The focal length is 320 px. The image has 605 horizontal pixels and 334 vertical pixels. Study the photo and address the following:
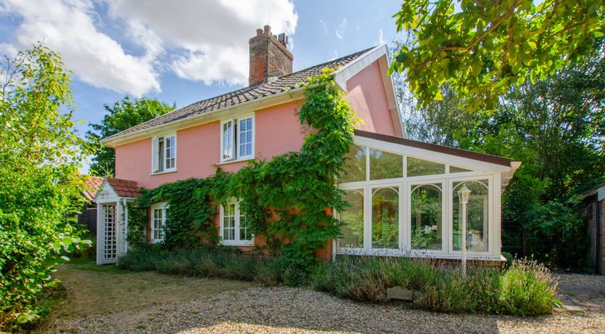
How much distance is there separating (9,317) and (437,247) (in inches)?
305

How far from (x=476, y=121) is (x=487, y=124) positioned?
1480 millimetres

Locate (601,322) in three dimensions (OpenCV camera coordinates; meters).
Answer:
(4.87, 2.52, 5.18)

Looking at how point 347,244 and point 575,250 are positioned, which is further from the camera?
point 575,250

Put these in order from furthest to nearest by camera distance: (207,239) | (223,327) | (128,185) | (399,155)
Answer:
(128,185) > (207,239) > (399,155) > (223,327)

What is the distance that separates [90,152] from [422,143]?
23.3 feet

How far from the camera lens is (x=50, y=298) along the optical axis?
5848mm

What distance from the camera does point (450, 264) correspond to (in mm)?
6973

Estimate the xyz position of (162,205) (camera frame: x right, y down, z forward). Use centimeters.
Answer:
(-539, 146, 1223)

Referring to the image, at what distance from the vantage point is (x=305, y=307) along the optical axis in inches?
225

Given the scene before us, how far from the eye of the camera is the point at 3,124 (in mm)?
5031

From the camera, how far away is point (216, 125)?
11.4m

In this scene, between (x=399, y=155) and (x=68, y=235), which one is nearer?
(x=68, y=235)

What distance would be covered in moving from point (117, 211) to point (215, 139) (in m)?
5.02

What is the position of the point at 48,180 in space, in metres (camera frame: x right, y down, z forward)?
(-4.09, 0.22, 5.14)

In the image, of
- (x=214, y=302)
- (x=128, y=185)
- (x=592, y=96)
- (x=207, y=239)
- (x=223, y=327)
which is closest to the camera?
(x=223, y=327)

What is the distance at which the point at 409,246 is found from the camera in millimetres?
7730

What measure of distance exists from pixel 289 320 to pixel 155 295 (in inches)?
143

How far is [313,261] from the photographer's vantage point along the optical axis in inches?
327

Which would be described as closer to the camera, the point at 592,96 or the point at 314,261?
the point at 314,261

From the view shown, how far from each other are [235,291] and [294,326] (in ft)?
8.55

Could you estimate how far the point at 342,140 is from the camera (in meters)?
8.40

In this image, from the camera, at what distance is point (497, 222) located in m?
6.83
